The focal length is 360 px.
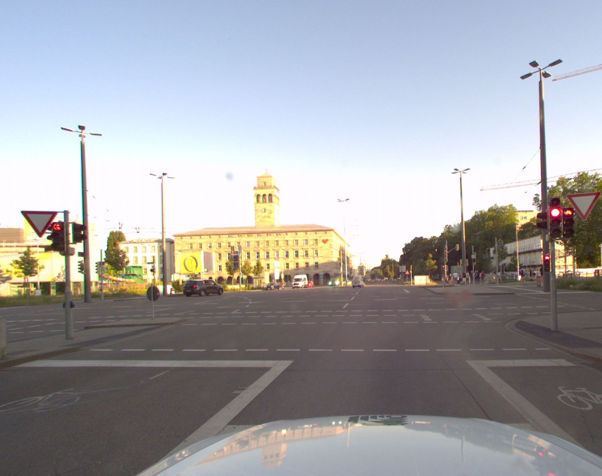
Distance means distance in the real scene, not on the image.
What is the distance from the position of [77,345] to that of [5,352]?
2.01m

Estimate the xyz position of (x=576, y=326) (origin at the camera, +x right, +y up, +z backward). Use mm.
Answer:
(7754, -2421, -8678)

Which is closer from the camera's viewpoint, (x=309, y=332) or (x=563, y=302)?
(x=309, y=332)

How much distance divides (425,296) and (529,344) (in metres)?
16.7

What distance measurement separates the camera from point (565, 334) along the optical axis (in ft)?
25.6

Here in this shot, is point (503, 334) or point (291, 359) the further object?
point (503, 334)

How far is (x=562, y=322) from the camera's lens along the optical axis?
9.65 metres

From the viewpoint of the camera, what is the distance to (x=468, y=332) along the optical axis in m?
9.05

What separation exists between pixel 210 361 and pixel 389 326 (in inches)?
230

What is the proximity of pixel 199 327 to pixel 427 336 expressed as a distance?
24.7ft

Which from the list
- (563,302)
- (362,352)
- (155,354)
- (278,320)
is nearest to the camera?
(362,352)

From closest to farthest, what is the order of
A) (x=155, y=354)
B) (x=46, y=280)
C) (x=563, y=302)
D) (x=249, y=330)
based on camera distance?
(x=155, y=354), (x=249, y=330), (x=563, y=302), (x=46, y=280)

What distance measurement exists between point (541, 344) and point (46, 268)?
255 feet

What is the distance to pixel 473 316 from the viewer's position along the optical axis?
1215 centimetres

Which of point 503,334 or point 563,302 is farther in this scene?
point 563,302

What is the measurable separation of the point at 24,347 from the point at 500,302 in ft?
59.3

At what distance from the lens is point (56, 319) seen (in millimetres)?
20058

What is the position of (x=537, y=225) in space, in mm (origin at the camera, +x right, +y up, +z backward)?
(6658, 404, -9199)

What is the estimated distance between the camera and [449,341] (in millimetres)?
7994

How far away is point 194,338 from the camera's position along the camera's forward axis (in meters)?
10.1

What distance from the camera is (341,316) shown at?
14.0 meters

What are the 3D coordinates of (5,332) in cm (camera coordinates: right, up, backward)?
(-535, -180, -780)

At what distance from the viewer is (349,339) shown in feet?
28.7
